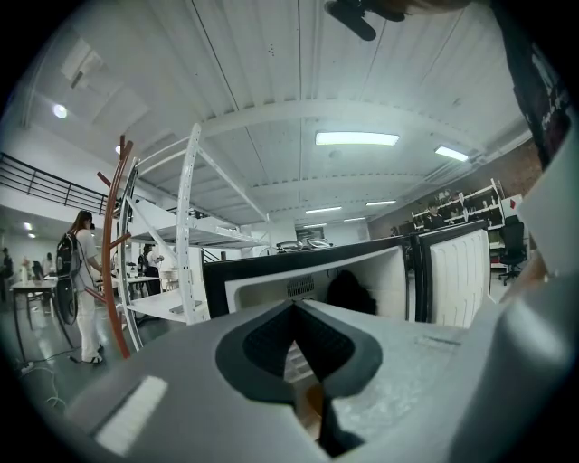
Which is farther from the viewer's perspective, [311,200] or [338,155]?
[311,200]

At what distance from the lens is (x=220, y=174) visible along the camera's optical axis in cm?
84.5

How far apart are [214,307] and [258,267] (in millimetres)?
65

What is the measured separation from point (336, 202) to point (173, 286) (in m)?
5.54

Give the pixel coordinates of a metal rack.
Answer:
(191,244)

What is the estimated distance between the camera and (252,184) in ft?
9.97

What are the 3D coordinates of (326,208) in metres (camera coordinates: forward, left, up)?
(4.188, -1.159, 0.760)

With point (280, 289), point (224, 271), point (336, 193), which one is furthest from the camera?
point (336, 193)

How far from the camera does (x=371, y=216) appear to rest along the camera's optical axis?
175.18 inches

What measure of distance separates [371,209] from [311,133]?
12.010 ft

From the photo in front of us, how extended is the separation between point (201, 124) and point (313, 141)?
1620mm

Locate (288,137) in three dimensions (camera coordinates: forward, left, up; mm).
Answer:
(1777, 20, 1418)

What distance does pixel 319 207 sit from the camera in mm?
4339

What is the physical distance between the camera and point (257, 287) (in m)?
0.33

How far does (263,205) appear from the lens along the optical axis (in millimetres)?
4227

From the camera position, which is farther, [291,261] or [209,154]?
[209,154]

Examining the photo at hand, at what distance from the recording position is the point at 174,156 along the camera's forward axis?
59.2 cm

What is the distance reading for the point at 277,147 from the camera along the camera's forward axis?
1.99 metres
